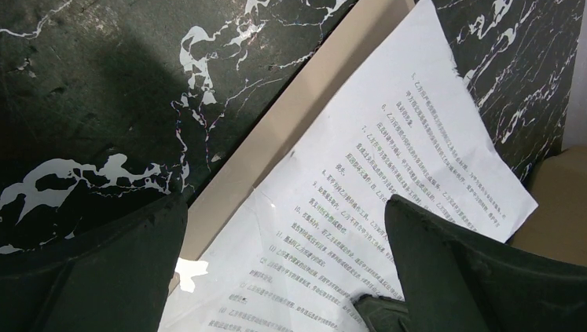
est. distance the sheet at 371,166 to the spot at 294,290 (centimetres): 9.6
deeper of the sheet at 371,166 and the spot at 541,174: spot at 541,174
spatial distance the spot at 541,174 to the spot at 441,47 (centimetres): 41.0
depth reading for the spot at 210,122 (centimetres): 14.5
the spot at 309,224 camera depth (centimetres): 20.9
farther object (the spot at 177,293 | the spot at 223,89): spot at 177,293
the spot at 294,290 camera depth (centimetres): 22.5
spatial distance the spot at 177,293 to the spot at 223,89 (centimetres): 10.1
